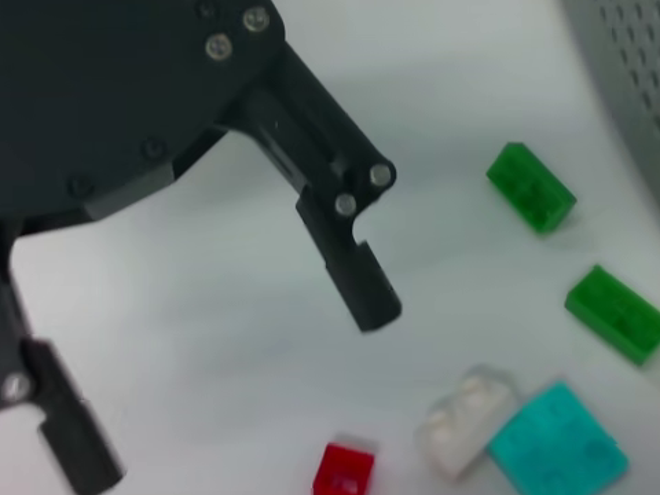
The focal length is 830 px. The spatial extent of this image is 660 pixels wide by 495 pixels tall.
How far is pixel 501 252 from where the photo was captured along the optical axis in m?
0.295

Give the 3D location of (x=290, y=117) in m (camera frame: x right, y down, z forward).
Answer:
(-0.008, -0.027, 0.175)

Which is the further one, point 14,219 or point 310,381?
point 310,381

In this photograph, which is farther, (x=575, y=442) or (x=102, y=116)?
(x=575, y=442)

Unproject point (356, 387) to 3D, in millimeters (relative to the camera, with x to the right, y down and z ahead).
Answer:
(9, 46, 274)

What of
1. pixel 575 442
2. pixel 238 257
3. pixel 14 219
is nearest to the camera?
pixel 14 219

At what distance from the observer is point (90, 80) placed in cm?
15.4

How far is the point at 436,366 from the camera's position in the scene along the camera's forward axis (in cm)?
27.5

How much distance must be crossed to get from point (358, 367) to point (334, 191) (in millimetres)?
111

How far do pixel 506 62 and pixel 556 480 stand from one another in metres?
0.172

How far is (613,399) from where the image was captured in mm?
264

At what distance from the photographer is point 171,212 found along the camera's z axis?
0.316 m

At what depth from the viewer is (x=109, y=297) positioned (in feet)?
0.981

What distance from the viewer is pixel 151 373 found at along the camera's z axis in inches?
11.13

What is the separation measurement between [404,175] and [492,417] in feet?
0.333

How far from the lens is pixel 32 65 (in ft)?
0.499

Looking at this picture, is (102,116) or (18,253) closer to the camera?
(102,116)

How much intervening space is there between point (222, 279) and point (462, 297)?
8.5 centimetres

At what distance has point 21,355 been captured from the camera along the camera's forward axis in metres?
0.155

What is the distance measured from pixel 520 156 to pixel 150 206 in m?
0.138

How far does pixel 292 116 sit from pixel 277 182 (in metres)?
0.144

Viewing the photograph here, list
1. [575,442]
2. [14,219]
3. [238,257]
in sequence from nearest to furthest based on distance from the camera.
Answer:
1. [14,219]
2. [575,442]
3. [238,257]

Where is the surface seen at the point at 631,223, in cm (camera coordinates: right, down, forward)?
(10.7, -0.9, 29.4)
